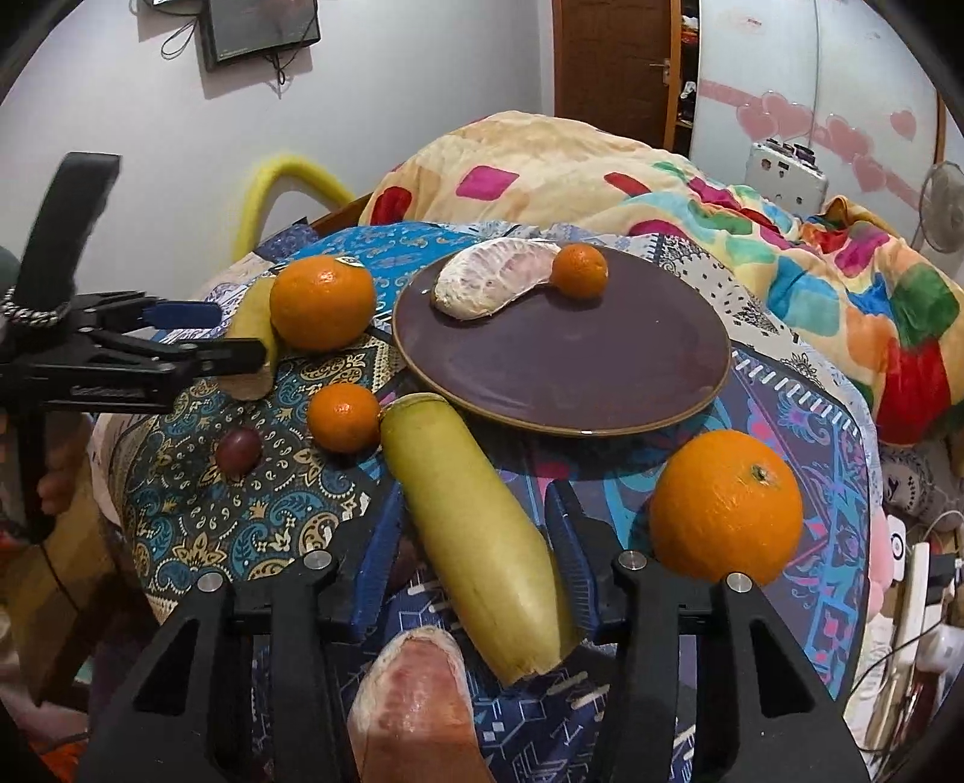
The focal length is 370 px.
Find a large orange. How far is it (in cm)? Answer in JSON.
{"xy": [725, 509], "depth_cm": 9.1}
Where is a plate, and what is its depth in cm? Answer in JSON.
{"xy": [602, 362], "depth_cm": 19.0}
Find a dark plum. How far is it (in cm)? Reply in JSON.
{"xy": [238, 450], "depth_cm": 15.0}
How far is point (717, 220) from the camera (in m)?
0.459
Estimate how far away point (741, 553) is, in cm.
8.5
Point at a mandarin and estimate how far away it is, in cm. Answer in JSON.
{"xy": [344, 417], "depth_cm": 14.7}
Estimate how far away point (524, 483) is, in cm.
14.8
